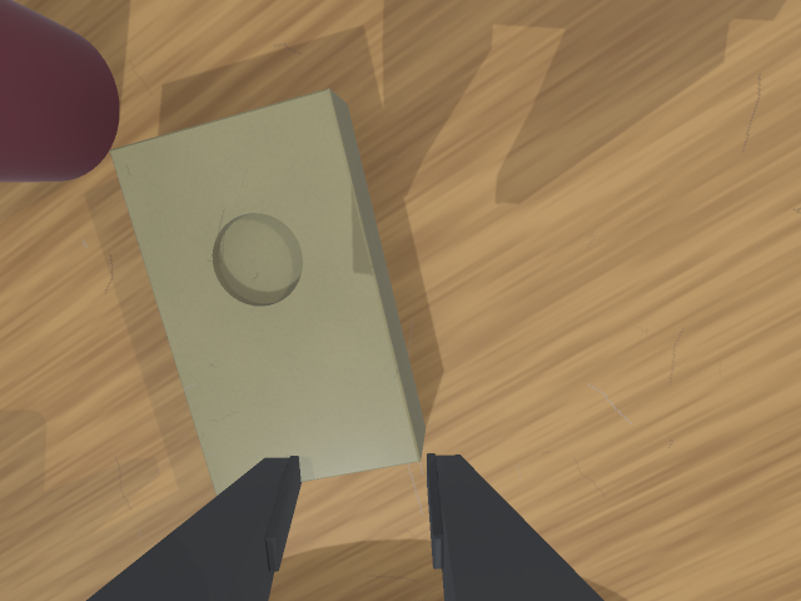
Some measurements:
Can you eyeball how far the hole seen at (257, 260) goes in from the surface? about 0.3 centimeters
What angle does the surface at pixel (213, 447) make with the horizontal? about 0 deg
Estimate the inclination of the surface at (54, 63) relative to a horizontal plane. about 88 deg
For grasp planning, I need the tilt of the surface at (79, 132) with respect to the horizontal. about 88 deg
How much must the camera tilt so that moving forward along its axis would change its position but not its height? about 78 deg
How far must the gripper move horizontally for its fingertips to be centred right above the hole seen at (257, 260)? about 4.4 centimeters
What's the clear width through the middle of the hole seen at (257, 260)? about 2.2 centimeters
